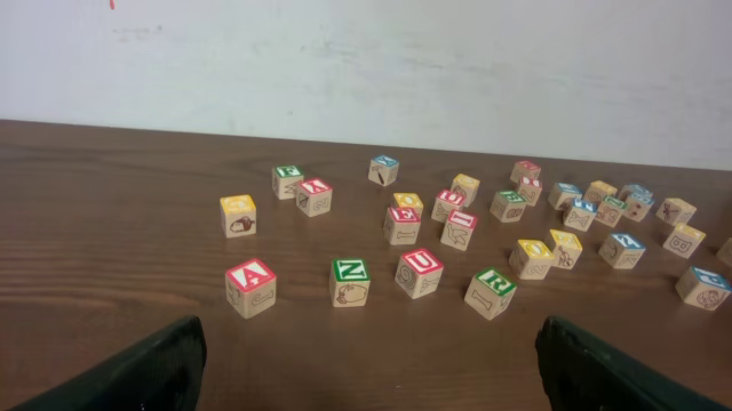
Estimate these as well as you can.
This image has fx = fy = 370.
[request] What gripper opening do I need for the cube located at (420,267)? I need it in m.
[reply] That'd be about 0.045 m.
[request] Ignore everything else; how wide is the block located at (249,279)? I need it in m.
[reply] It measures about 0.042 m.
